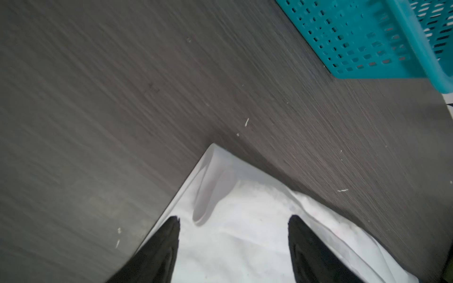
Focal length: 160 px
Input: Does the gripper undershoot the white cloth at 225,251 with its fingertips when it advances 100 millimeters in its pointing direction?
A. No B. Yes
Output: A. No
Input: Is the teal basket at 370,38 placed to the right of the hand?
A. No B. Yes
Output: B. Yes
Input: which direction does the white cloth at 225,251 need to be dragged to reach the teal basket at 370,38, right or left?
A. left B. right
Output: B. right
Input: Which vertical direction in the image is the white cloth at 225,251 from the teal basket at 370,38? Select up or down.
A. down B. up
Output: A. down
